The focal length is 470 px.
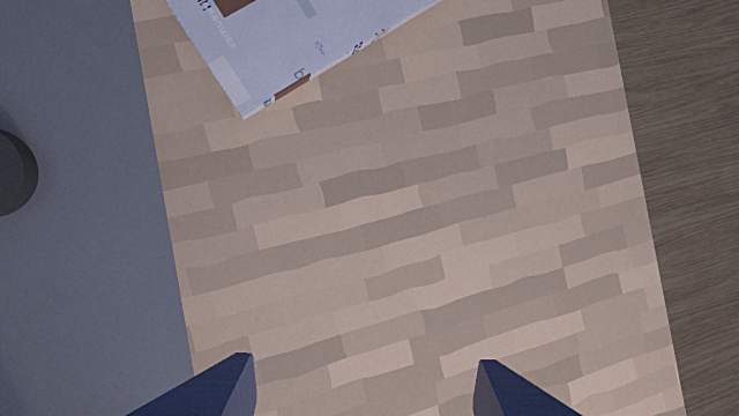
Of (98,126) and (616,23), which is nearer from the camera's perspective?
(98,126)

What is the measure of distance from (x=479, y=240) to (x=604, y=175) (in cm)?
10.4

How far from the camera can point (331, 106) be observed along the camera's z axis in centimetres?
28.7

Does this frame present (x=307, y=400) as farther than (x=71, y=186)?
Yes

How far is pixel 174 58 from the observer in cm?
26.8

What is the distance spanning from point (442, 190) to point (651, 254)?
0.548 ft

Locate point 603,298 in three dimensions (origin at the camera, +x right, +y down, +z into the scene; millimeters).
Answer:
(166, 64, 330)

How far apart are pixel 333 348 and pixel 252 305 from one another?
5.7 centimetres

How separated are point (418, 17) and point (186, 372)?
0.259 m

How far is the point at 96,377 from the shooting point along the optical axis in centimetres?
26.4

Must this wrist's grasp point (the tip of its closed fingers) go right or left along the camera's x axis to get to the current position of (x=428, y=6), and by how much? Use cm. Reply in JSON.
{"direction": "right", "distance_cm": 3.8}

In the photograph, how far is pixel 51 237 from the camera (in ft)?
0.842

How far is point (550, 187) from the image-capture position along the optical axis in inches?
12.56

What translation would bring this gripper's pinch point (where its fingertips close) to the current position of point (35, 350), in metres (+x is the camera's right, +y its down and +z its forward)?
(-0.184, 0.046, 0.166)

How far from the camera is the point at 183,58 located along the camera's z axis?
0.268 meters

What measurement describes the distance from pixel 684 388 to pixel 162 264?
1.710 metres

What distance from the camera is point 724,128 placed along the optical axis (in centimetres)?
145.7

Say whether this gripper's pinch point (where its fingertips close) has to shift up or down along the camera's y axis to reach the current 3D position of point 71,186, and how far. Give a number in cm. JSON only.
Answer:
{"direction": "up", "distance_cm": 4.5}

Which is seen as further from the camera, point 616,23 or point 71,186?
point 616,23

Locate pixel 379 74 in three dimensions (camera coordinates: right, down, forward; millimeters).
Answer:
(6, -84, 292)

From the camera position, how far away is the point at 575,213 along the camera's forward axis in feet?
1.062

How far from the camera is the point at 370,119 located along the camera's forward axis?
0.292 metres

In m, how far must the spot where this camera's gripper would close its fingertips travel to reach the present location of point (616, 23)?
1.575

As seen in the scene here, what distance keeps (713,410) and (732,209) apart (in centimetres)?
64.3

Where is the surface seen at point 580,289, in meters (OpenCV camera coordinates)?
(0.148, 0.057, 0.326)
